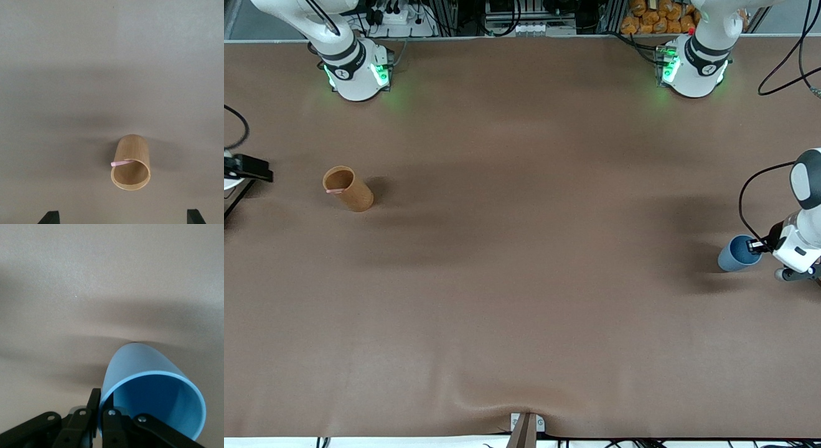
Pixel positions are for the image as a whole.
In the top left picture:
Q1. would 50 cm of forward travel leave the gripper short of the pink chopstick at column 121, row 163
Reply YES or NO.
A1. NO

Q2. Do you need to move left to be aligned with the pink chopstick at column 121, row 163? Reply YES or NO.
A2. YES

